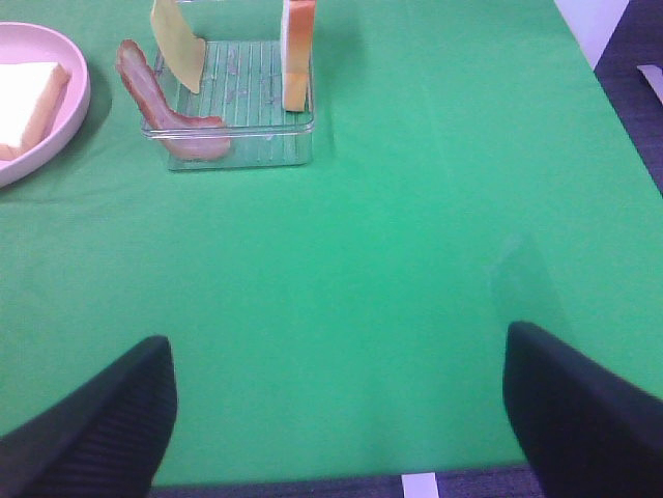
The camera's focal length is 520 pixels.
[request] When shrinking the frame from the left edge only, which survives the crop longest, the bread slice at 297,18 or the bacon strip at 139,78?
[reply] the bread slice
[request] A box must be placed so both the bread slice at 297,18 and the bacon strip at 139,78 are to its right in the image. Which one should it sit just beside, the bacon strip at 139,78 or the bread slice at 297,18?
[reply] the bacon strip
